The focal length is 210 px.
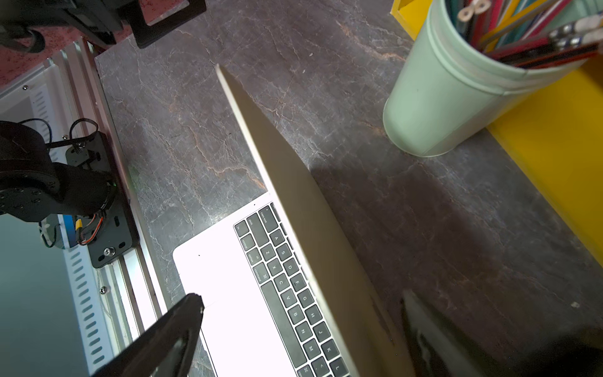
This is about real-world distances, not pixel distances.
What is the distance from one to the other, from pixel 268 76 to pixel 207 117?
0.12 m

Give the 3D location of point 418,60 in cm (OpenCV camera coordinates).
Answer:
(10.5, -10.0, 18.3)

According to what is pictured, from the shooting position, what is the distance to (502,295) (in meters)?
0.24

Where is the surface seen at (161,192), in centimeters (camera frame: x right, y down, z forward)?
(-20.9, 1.1, 32.4)

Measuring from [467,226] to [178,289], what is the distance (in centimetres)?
38.2

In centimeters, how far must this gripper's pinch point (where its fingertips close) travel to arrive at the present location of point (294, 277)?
18.0

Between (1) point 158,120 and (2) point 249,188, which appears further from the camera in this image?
(1) point 158,120

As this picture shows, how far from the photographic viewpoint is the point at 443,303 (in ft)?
0.80

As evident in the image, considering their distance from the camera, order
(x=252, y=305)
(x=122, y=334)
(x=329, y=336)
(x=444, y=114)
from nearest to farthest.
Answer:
(x=444, y=114), (x=329, y=336), (x=252, y=305), (x=122, y=334)

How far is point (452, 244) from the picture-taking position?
25.3 centimetres

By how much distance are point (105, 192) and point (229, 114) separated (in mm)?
213

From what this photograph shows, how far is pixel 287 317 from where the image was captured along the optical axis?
0.847ft

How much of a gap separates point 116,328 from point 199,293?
13.5cm

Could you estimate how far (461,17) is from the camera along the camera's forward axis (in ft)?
0.41

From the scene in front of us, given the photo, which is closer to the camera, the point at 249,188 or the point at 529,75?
the point at 529,75

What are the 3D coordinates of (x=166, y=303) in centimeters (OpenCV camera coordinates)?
(-18.1, 15.4, 29.1)

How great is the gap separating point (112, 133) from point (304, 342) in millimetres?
429

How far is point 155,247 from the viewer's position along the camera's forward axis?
0.31 meters

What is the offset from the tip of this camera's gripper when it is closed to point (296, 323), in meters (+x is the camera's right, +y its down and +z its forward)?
(-0.002, 0.106, 0.160)

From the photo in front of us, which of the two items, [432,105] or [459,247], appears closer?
[432,105]

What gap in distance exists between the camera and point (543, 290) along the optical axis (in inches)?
9.12

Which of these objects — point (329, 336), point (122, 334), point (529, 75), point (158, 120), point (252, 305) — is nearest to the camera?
point (529, 75)

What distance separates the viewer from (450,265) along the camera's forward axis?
0.818ft

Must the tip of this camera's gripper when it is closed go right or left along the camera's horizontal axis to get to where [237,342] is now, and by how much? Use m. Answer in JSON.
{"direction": "left", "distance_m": 0.075}

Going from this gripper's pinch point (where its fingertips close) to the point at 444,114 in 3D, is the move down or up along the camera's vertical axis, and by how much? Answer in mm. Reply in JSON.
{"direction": "up", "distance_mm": 109}

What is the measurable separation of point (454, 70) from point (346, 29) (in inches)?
9.32

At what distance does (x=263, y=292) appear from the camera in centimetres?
26.8
